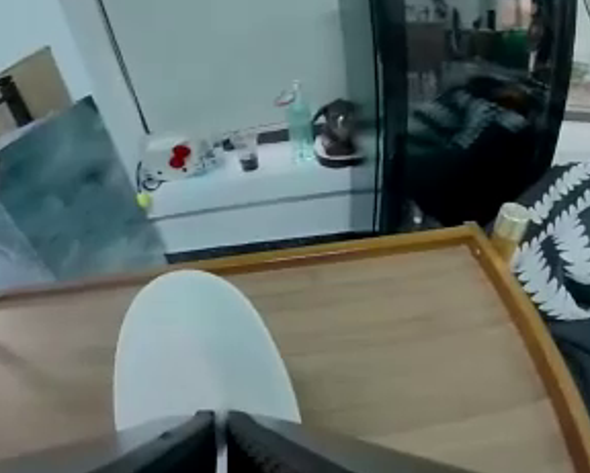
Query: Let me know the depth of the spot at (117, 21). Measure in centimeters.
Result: Around 86.6 centimeters.
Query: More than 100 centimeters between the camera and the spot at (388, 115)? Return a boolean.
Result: false
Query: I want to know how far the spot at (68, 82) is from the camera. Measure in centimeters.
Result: That's 77.7 centimeters.
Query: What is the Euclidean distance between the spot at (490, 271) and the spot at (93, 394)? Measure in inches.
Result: I'd say 13.6 inches.
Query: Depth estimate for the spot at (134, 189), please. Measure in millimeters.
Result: I'd say 1029 millimeters.
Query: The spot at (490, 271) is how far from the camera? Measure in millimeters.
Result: Close to 245 millimeters.
